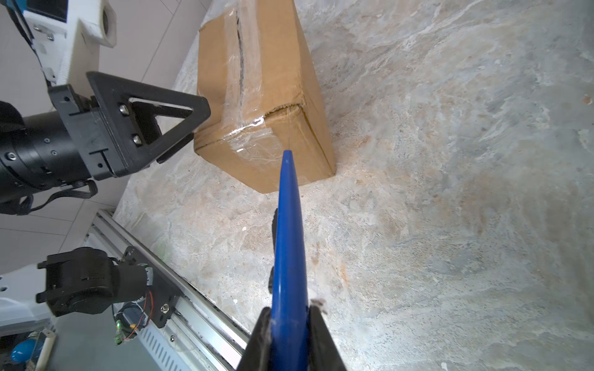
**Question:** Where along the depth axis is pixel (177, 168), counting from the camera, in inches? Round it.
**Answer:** about 19 in

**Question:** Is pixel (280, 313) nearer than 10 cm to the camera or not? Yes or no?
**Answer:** yes

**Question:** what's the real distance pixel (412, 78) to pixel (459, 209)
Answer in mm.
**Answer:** about 189 mm

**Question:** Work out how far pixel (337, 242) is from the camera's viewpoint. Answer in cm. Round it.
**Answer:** about 29 cm

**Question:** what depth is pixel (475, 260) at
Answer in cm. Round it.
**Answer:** about 23 cm

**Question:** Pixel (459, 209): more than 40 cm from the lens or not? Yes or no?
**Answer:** no

